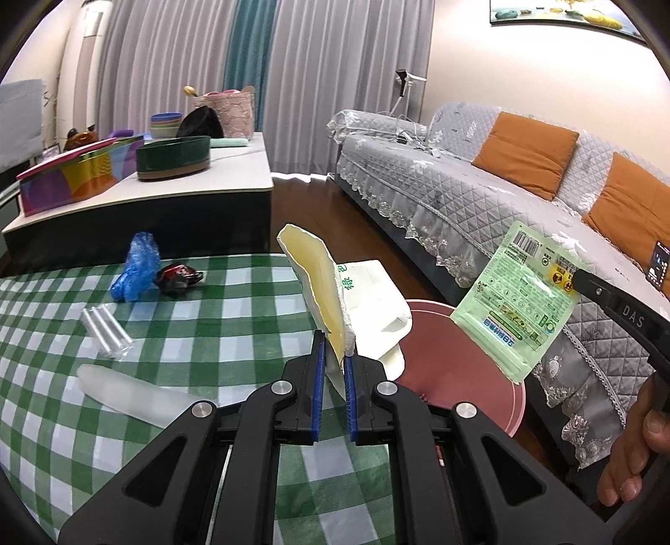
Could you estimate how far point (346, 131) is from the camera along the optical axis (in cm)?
147.6

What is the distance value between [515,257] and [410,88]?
2.210 metres

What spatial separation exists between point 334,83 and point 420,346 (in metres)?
2.083

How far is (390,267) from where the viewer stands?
985 mm

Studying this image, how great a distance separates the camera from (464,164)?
1.095m

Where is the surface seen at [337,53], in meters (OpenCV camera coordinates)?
(0.015, -1.766, 1.517)

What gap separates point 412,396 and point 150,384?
0.217m

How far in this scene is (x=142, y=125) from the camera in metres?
1.329

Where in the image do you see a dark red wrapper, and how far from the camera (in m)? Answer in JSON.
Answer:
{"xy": [178, 275], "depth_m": 0.259}

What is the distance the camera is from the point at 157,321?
8.97 inches

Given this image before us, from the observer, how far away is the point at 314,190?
173.9cm

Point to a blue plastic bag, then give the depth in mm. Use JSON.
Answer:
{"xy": [138, 266], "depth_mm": 210}

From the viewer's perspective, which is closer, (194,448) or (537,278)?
(194,448)

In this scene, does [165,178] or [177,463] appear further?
[165,178]

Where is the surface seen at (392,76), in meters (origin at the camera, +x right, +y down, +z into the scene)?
(0.491, -1.695, 1.700)

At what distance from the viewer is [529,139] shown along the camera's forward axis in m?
0.824

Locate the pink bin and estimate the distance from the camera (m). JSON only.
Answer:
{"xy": [461, 369], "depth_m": 0.369}

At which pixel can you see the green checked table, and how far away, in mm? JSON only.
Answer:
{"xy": [210, 336], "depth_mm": 228}

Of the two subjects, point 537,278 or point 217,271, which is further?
point 217,271

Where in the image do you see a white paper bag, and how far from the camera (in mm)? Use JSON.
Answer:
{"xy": [369, 306], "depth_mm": 195}

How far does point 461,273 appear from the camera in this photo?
0.657m

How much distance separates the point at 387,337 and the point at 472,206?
580 millimetres

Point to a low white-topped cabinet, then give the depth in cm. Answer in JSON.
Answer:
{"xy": [201, 176], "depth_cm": 34.6}
